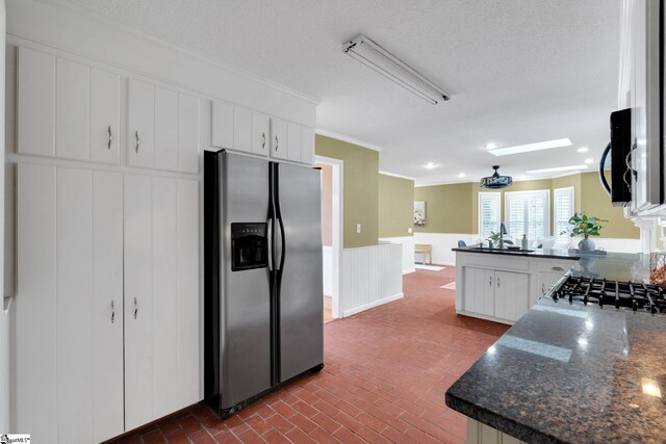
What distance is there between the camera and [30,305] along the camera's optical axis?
155 cm

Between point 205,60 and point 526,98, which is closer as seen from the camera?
point 205,60

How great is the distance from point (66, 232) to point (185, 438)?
1423 millimetres

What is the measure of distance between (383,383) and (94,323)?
2.08 meters

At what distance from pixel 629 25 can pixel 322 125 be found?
279cm

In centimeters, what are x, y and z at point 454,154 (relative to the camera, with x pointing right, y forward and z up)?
(213, 538, 119)

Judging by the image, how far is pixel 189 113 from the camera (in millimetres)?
2125

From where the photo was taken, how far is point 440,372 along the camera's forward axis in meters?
2.69

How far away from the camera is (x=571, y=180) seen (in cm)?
730

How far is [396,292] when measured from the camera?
17.1 feet

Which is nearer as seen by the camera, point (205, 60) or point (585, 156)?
point (205, 60)

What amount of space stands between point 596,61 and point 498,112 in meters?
1.07

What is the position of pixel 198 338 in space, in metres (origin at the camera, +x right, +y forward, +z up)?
(-0.95, 2.16, -0.82)

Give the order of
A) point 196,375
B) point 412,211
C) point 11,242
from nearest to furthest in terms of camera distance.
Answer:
1. point 11,242
2. point 196,375
3. point 412,211

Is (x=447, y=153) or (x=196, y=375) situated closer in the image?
(x=196, y=375)

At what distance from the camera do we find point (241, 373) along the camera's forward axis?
2162 mm

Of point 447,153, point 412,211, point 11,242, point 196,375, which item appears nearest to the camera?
point 11,242

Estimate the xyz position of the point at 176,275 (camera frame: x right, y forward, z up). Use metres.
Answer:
(-1.05, 2.06, -0.36)

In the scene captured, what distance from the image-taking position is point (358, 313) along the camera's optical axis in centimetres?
439

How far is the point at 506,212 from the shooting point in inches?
337

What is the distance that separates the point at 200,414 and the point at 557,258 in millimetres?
3804

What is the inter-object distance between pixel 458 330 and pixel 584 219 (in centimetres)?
201

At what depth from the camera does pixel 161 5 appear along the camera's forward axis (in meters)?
1.69
